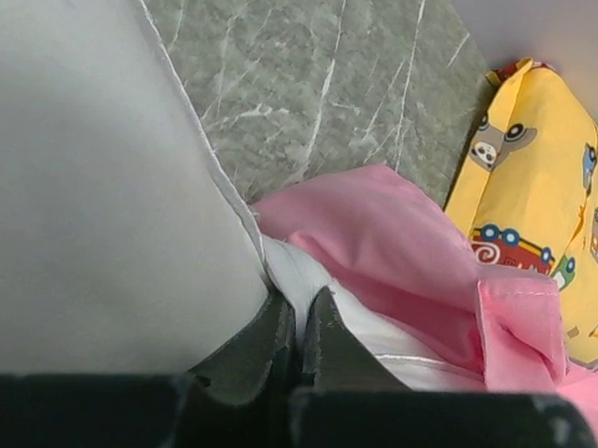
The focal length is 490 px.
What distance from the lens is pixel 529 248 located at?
48.3 cm

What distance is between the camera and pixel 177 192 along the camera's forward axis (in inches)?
6.91

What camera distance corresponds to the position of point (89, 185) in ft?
0.553

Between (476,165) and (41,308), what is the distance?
1.460ft

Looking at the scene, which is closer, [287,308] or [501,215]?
[287,308]

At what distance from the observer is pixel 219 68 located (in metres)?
0.301

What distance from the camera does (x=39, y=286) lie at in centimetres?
16.4

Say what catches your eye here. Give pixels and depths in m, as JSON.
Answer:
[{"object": "pillowcase", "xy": [392, 232], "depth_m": 0.199}]

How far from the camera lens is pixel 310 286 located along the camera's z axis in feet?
0.466

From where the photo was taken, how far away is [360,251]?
197mm

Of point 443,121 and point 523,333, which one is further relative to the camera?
point 443,121

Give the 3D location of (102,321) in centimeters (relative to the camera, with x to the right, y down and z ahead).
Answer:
(-6.6, 3.3, 16.8)

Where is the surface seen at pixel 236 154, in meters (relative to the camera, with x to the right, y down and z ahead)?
(-0.039, -0.044, 0.313)

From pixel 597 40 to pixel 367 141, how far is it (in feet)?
0.919

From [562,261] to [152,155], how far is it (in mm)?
482

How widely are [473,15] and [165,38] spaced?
0.360 meters

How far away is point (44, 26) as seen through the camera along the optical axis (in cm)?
16.9

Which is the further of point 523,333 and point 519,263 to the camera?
point 519,263
